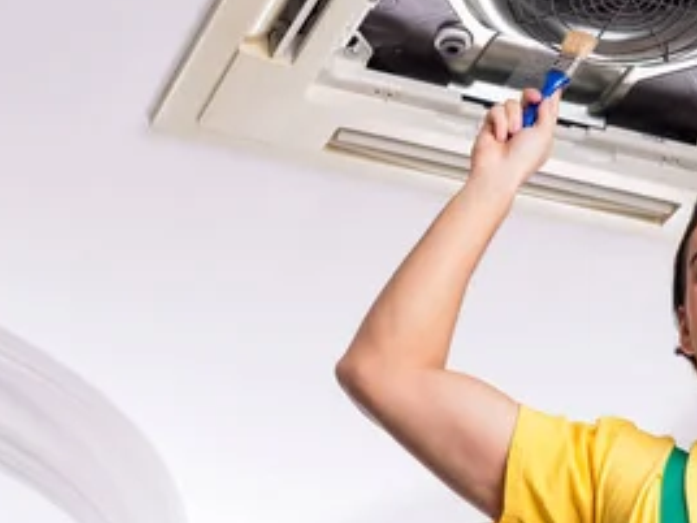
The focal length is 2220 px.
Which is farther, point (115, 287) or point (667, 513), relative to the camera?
point (115, 287)

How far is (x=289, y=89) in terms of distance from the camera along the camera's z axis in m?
3.19

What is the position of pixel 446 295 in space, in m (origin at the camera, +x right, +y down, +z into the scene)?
(0.09, 0.03, 2.12)

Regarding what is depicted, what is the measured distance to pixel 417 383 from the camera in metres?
2.10

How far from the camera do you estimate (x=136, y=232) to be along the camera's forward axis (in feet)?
12.0

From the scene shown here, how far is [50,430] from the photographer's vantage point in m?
4.19

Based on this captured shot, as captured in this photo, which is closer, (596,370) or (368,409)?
(368,409)

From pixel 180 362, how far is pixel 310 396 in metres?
0.25

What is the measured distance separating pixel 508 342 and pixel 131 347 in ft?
2.18

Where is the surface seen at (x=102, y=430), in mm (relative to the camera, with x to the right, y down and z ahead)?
(-455, 314, 4157)

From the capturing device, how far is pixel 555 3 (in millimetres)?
3028

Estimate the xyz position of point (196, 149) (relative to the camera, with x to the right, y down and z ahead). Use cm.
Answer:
(-23, -17, 345)

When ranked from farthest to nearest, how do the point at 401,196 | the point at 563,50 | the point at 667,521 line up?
the point at 401,196 → the point at 563,50 → the point at 667,521

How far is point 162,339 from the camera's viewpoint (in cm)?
391

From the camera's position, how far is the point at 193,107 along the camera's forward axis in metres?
3.30

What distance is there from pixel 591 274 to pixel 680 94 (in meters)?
0.58

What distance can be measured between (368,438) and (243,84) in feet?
3.74

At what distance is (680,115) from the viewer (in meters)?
3.25

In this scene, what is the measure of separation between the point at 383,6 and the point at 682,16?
0.41m

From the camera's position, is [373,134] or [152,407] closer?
[373,134]

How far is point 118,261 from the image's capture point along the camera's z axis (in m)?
3.73

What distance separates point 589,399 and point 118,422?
34.1 inches

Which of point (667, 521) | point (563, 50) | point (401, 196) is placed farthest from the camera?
point (401, 196)
